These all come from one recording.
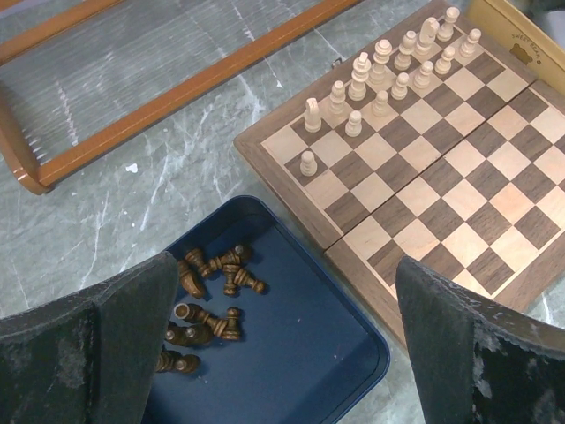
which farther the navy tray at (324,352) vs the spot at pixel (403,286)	navy tray at (324,352)
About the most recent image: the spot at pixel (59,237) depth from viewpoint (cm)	39
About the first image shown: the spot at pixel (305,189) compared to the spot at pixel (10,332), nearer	spot at pixel (10,332)
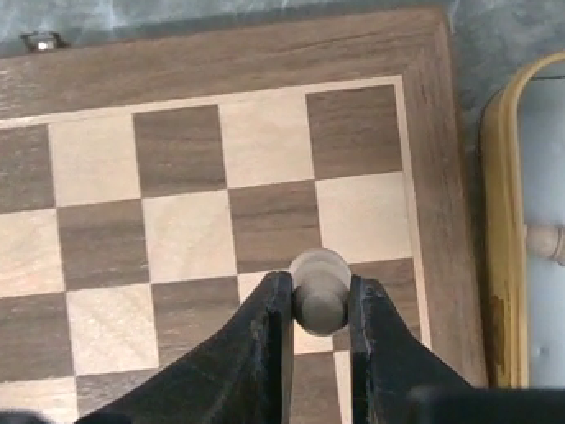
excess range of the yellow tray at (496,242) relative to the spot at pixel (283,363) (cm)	11
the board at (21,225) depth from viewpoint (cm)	26
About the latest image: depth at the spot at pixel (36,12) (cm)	29
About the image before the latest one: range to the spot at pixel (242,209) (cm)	35
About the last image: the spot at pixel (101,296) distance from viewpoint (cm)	26
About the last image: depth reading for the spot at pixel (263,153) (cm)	25
